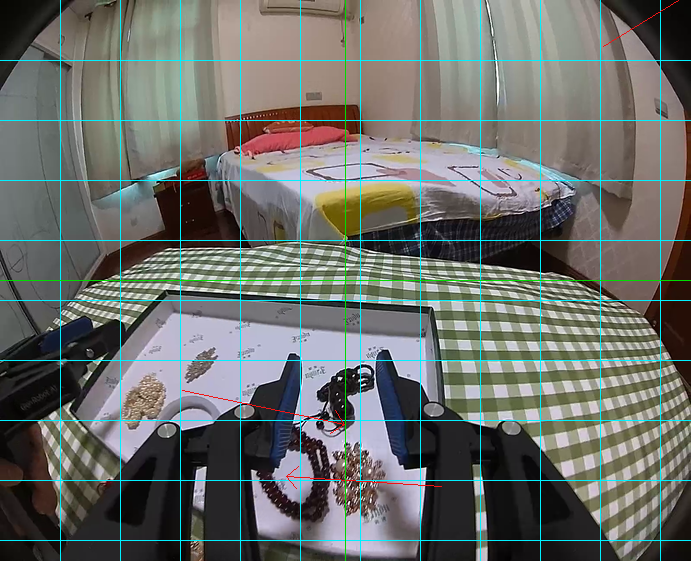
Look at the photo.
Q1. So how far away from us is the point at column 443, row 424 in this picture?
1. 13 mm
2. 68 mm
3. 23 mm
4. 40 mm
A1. 2

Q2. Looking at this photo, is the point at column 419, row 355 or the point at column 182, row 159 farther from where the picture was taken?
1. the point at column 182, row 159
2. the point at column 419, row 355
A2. 1

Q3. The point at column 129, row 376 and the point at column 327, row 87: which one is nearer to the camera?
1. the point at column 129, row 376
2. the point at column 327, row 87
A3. 1

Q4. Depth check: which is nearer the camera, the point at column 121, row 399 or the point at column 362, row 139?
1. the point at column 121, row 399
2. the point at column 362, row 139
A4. 1

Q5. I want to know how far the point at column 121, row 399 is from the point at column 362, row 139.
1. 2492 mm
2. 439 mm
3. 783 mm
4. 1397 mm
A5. 1

